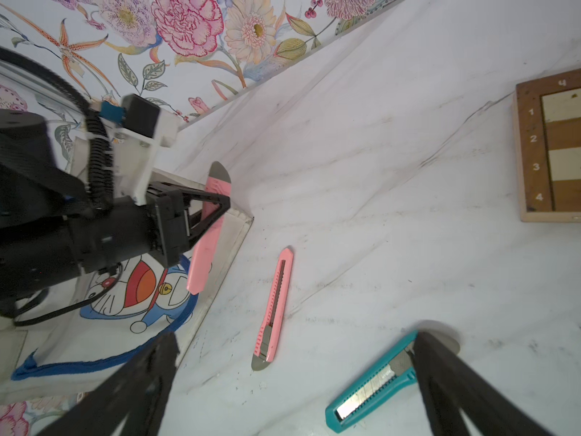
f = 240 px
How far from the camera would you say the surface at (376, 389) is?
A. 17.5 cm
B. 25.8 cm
B. 25.8 cm
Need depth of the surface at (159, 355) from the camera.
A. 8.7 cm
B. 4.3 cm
A. 8.7 cm
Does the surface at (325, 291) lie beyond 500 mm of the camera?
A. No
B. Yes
A. No
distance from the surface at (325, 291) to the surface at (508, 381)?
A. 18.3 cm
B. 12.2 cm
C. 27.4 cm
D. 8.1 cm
A. 18.3 cm
